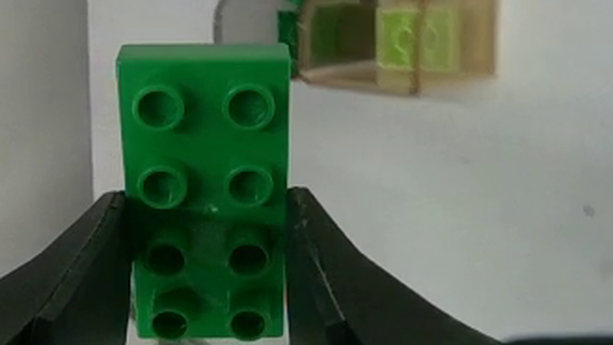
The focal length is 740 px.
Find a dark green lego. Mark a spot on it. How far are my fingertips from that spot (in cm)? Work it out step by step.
Where the fingertips would meet: pixel (210, 205), depth ≈ 14.9 cm
Dark green lego: pixel (205, 109), depth ≈ 13.5 cm
Forward = object depth - fingertip depth = 13.5 - 14.9 = -1.4 cm
Right of the fingertips ≈ 0.0 cm
Down from the fingertips ≈ -1.9 cm
Total distance = √(forward² + right² + down²) = √((-1.4)² + 0.0² + (-1.9)²) = 2.4 cm
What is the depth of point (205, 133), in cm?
13.6
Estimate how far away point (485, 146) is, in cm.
37.8
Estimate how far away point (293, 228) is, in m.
0.13
